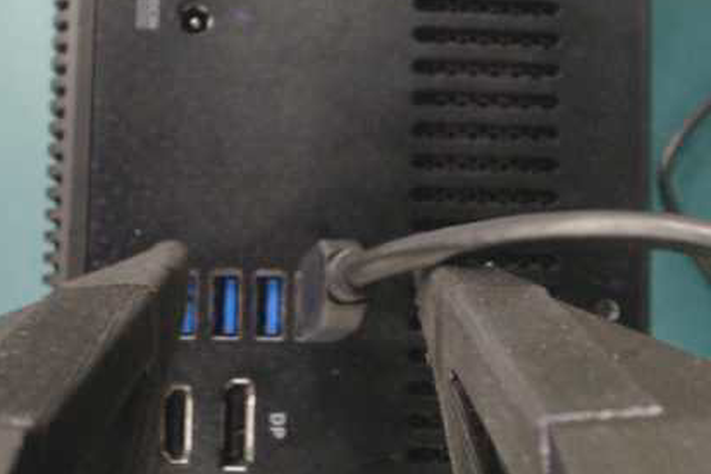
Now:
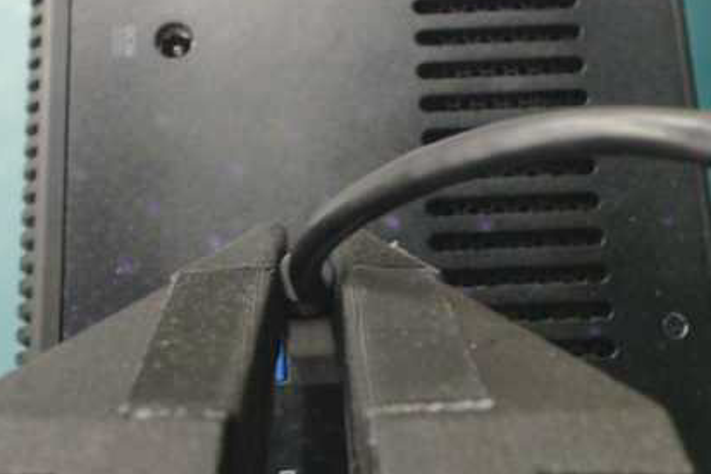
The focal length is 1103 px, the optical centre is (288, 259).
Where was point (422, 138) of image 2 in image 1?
[412, 132]
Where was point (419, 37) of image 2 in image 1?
[417, 33]
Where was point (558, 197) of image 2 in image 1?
[524, 191]
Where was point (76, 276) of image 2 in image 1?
[100, 234]
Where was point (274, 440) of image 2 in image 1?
[264, 388]
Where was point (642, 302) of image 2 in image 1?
[584, 289]
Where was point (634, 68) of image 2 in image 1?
[601, 78]
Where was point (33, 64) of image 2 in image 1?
[59, 24]
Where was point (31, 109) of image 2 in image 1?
[58, 69]
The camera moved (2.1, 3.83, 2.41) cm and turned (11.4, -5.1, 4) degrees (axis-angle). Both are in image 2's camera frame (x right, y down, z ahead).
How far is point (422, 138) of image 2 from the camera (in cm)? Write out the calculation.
In image 1: (412, 132)
Lens distortion: small
With the camera's turn undone = (412, 132) rotated by (-11.4, 5.1, -4) degrees = (511, 340)
Disparity in y = 340 − 138 = 202 px
Pixels from centre = 340 − 259 = 81 px
Depth = (focal length × move down − pixels from centre × move ahead) ÷ disparity = (1103 × 3.83 − 81 × 2.41) ÷ 202 = (4224.49 − 195.21) ÷ 202 = 4029.28 ÷ 202 = 19.9 cm
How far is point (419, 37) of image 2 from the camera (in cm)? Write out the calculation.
In image 1: (417, 33)
Lens distortion: small
With the camera's turn undone = (417, 33) rotated by (-11.4, 5.1, -4) degrees = (506, 242)
Disparity in y = 242 − 37 = 205 px
Pixels from centre = 242 − 259 = -17 px
Depth = (focal length × move down − pixels from centre × move ahead) ÷ disparity = (1103 × 3.83 − (-17) × 2.41) ÷ 205 = (4224.49 − (-40.97)) ÷ 205 = 4265.46 ÷ 205 = 20.8 cm
